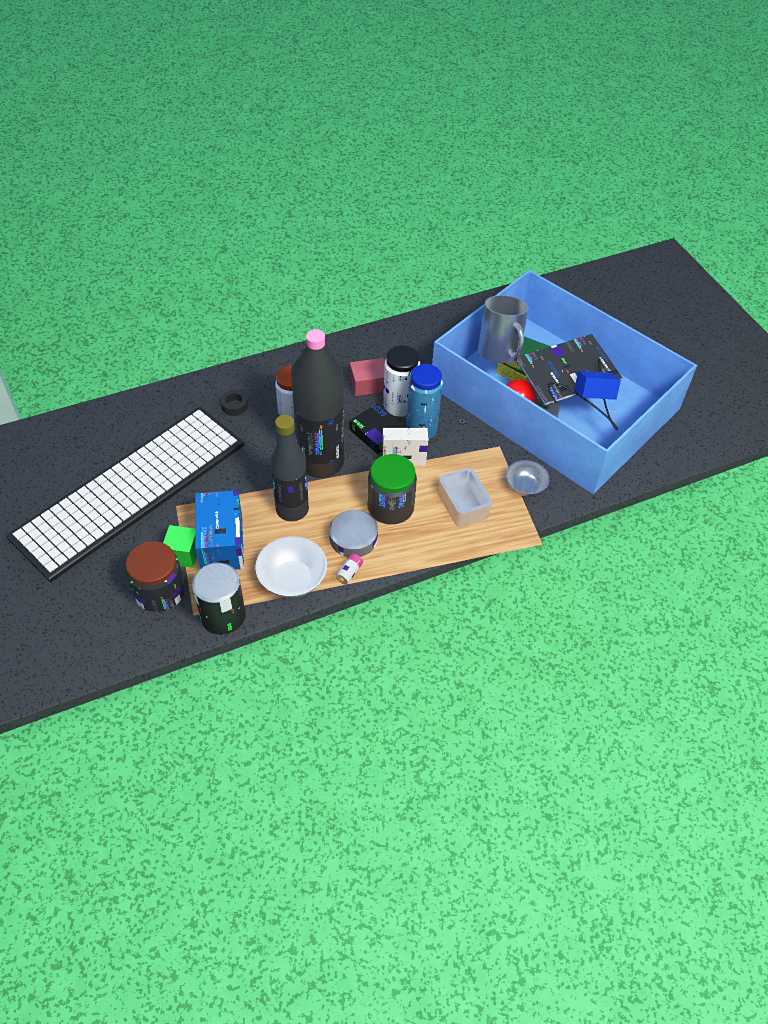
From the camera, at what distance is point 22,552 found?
160.1 cm

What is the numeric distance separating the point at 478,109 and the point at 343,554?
298.1 centimetres

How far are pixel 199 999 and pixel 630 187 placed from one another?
3157 millimetres

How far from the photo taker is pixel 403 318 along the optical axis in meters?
2.002

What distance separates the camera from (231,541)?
1551 mm

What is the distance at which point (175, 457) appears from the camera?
1.731 metres

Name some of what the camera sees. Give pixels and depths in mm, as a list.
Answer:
- block (182,544): 1576 mm
- tray (464,497): 1710 mm

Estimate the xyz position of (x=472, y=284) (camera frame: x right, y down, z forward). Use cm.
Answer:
(31.1, -79.8, 327.5)

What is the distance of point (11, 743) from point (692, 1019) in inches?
63.95

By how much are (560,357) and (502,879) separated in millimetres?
1144

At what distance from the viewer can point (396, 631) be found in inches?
95.76

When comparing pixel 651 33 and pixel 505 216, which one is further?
pixel 651 33

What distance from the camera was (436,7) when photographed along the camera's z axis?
14.765 ft

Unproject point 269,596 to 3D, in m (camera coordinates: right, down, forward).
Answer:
(-0.193, 0.143, 1.575)

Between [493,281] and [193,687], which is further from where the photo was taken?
[493,281]

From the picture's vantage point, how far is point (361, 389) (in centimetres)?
185.0

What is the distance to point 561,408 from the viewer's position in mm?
1851

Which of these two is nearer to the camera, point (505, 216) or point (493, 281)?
point (493, 281)
